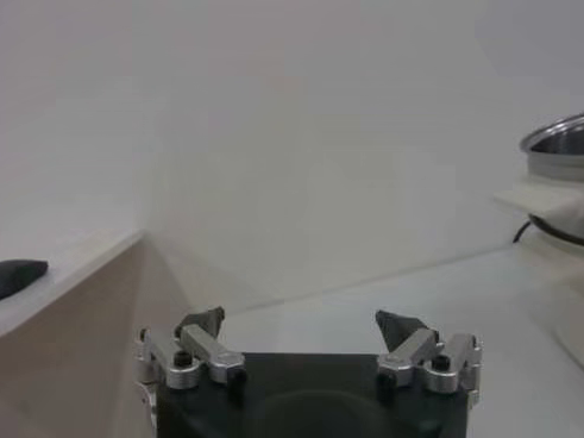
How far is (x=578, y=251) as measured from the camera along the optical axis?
0.32 m

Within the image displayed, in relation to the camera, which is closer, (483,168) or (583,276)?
(583,276)

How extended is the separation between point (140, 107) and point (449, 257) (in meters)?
0.57

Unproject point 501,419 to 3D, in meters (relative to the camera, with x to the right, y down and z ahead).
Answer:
(0.194, 0.186, 0.362)

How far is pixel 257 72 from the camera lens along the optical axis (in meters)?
0.60

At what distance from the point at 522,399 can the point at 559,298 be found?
108 mm

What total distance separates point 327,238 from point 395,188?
0.463ft

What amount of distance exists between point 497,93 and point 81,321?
841 millimetres

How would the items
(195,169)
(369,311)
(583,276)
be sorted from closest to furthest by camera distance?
(583,276) → (369,311) → (195,169)

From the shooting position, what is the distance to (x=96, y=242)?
656mm

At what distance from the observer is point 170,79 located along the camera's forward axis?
2.007ft

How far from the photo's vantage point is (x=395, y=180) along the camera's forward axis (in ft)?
2.12

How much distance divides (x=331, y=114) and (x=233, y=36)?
189 millimetres

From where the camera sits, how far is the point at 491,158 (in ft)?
2.06

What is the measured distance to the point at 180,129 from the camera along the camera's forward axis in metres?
0.63

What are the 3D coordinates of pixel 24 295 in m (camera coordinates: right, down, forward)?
(-0.324, 0.093, 0.464)

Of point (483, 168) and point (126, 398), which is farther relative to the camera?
point (126, 398)

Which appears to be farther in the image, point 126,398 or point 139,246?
point 126,398

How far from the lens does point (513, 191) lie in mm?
351

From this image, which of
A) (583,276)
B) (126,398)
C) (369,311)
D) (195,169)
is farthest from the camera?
(126,398)

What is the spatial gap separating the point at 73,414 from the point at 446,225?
2.787 ft

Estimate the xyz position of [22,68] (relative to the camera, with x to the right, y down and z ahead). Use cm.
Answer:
(-43.2, -24.0, 61.4)

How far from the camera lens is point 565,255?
1.091 feet
